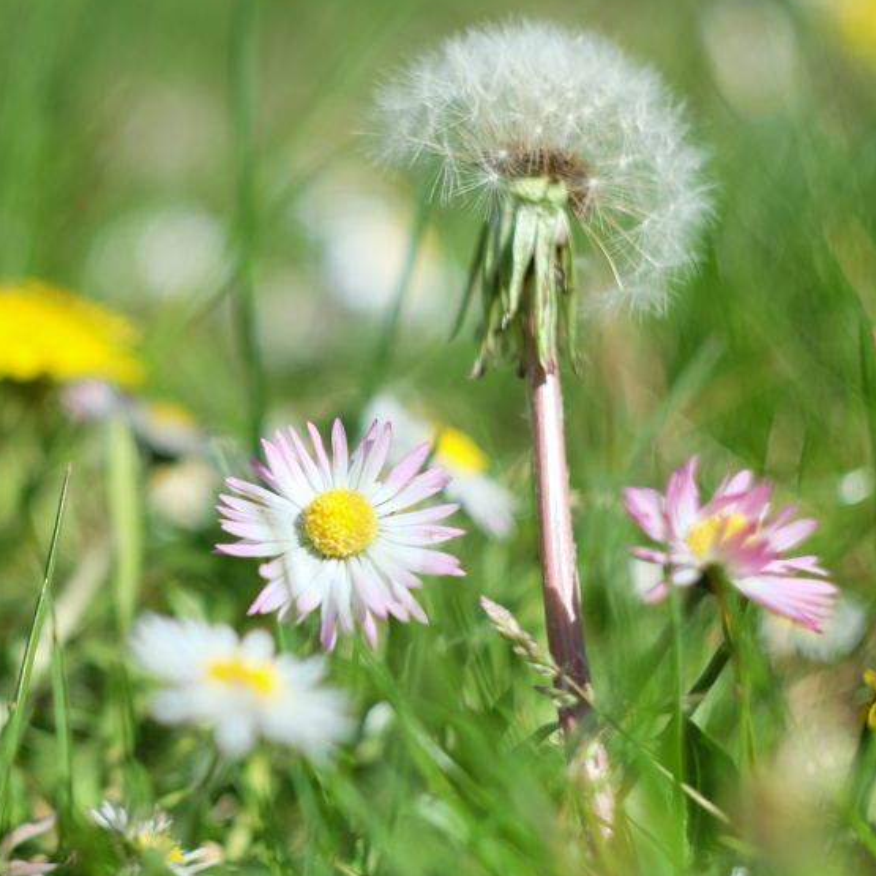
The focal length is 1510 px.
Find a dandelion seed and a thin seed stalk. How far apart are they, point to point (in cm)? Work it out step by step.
Dandelion seed: at (554, 166), depth ≈ 17.1 cm
Thin seed stalk: at (557, 488), depth ≈ 16.8 cm
Difference in the image plane ≈ 3.6 cm
Depth difference = 17.1 - 16.8 = 0.3 cm
Distance = sqrt(difference in the image plane^2 + depth difference^2) = sqrt(3.6^2 + 0.3^2) = 3.6 cm
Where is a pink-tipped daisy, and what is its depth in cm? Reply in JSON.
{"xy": [340, 531], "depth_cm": 16.6}
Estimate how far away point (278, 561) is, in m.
0.165
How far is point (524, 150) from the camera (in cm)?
16.9
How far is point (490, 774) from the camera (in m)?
0.156
